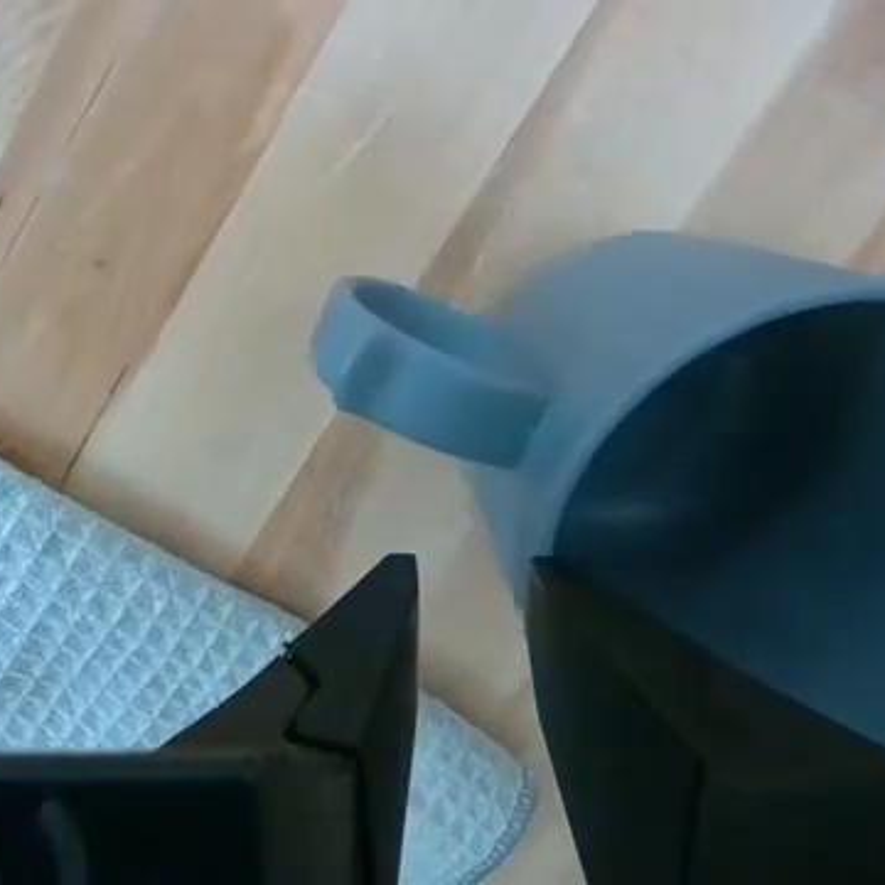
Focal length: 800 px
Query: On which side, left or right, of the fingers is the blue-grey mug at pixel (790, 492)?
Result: right
